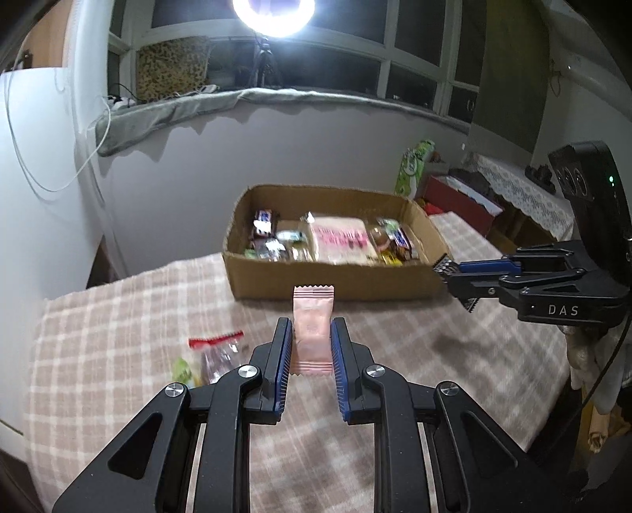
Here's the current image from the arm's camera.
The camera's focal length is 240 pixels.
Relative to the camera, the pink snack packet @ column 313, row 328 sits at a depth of 12.2 cm.
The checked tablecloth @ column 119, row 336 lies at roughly 20.1 cm from the camera.
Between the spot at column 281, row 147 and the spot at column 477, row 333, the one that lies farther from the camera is the spot at column 281, row 147.
